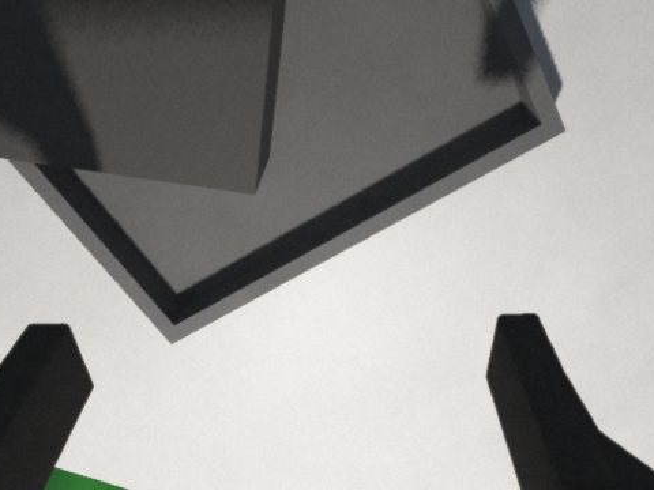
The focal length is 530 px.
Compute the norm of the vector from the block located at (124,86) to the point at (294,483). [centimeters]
15.5cm

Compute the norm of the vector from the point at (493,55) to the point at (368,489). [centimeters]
15.9cm

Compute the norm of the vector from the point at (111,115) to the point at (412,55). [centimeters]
7.3cm

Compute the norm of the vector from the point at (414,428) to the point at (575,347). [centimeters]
6.2cm

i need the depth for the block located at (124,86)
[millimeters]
106mm

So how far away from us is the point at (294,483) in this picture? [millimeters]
199mm

